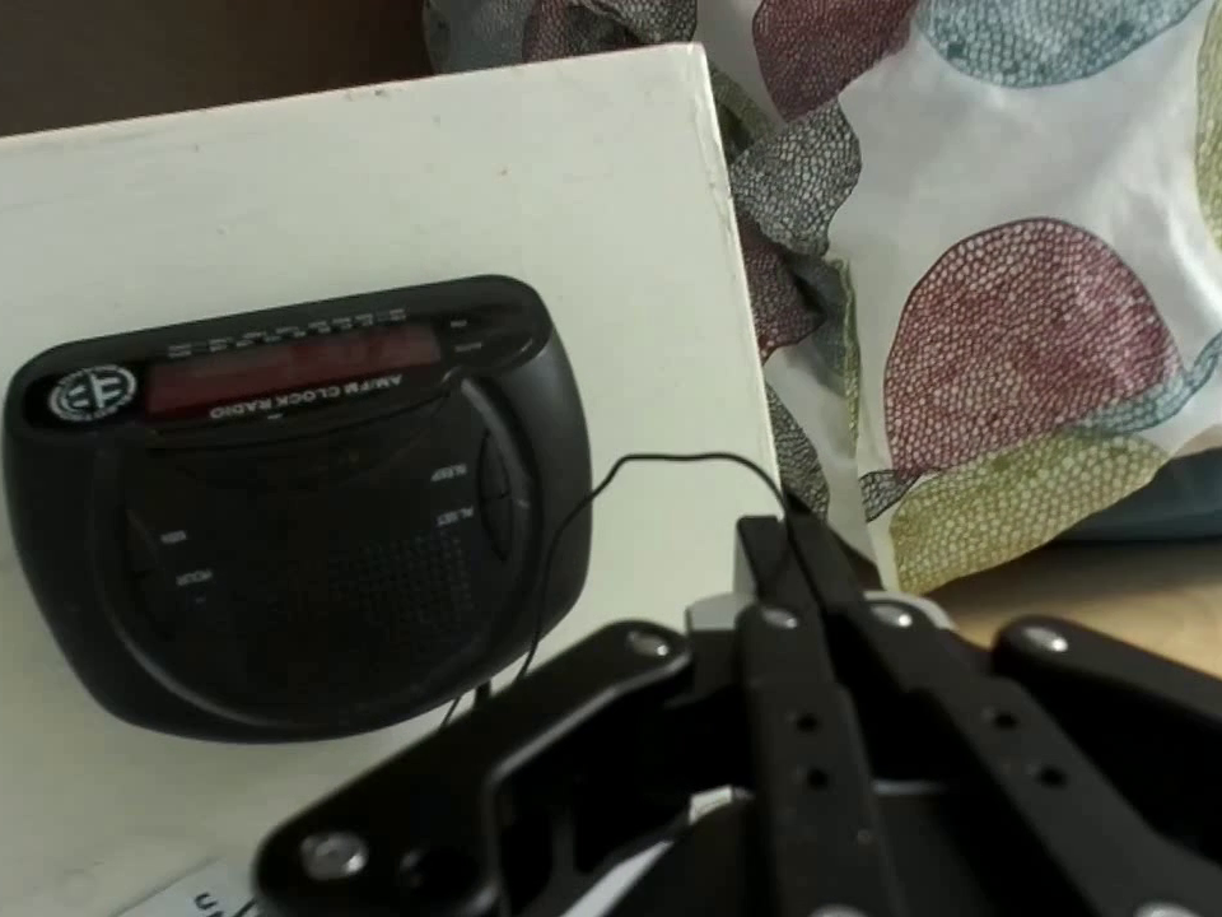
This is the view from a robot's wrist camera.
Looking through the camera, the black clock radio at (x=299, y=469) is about 214 millimeters away.
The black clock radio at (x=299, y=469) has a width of 132 millimeters.
